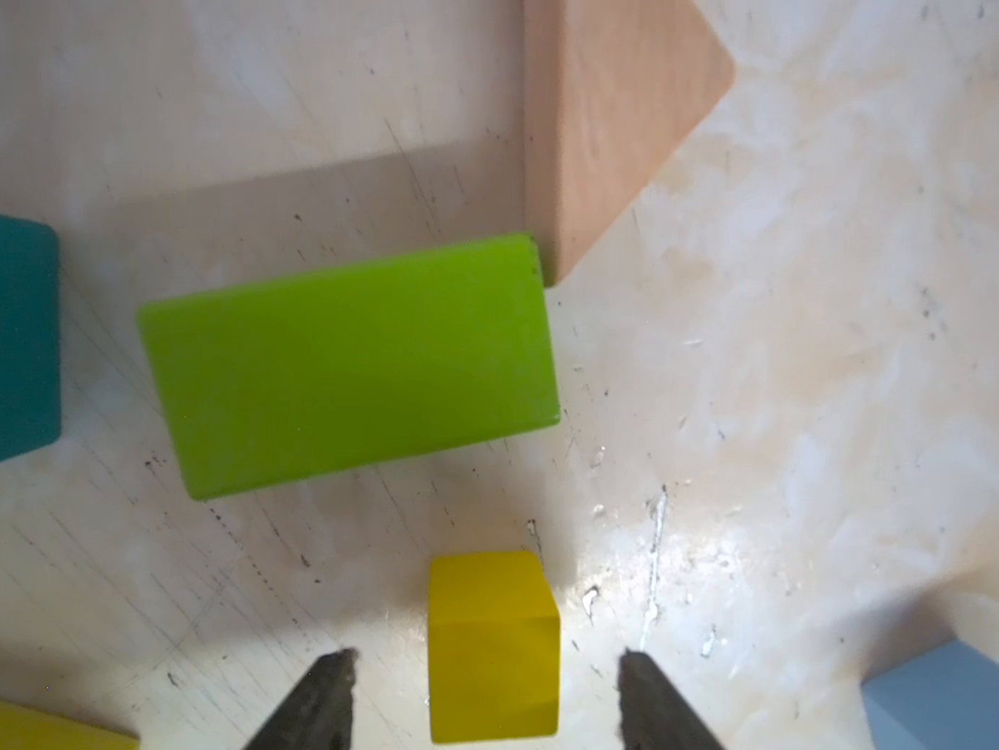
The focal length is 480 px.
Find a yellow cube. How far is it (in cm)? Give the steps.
Pixel: (493, 610)
Edge pixels: (428, 649), (558, 644)
Span in pixels = √((558 - 428)² + (649 - 644)²) = 130 px
Real span ≈ 2.5 cm
Distance from the camera = focal length × real span / span in pixels = 480 × 2.5 / 130 = 9.2 cm
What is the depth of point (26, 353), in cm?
8.8
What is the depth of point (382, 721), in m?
0.117
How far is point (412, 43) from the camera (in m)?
0.092
